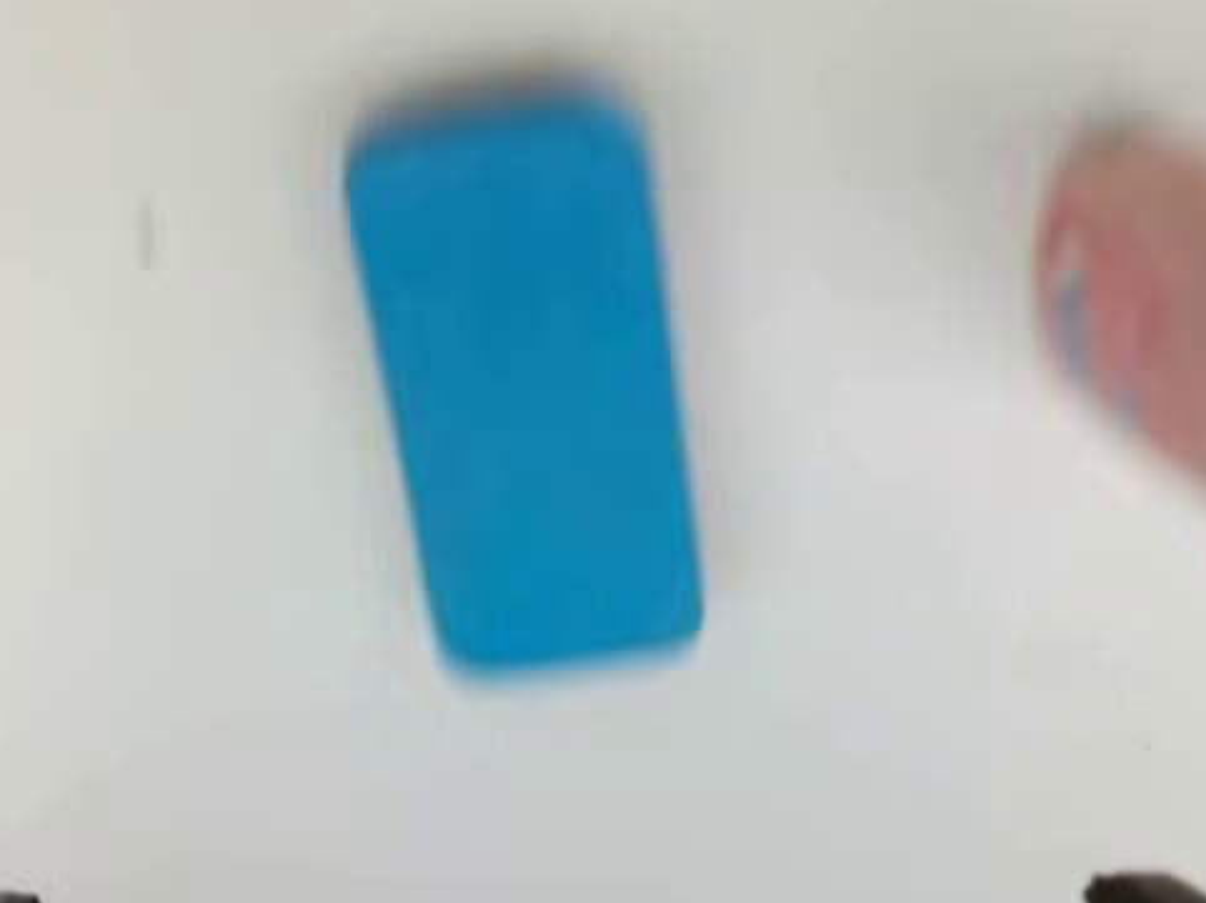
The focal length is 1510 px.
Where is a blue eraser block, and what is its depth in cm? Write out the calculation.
Position in the image: (501, 218)
Endpoints: (485, 105), (571, 659)
Size in the image = √((571 - 485)² + (659 - 105)²) = 561 px
Physical size ≈ 10.3 cm
Distance from the camera = focal length × physical size / size in the image = 1510 × 10.3 / 561 = 27.7 cm
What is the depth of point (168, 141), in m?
0.255
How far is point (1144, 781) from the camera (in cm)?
32.9
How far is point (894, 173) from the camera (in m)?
0.269
